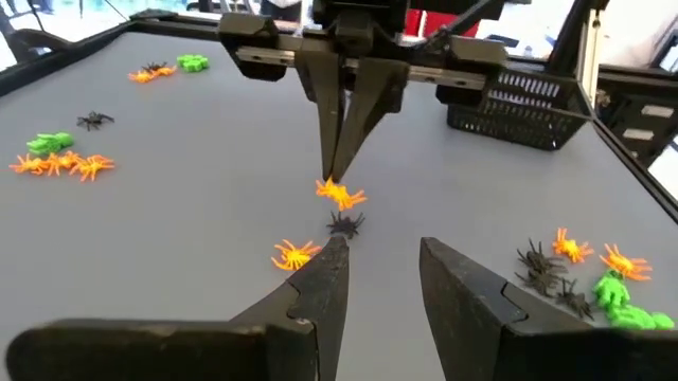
Do you think point <622, 309> or point <183, 37> is closer to the camera? Use a full sentence.
Between point <622, 309> and point <183, 37>, the one more in the foreground is point <622, 309>.
Point <368, 112> is how far from the camera (cm)? No need to be exact. Use a full sentence.
The z-distance from the camera to point <368, 112> is 21 centimeters.
From the camera, how far is point <131, 187> (cm)? No need to be exact. Use a full sentence.
From the lens, point <131, 187> is about 29 centimeters away.
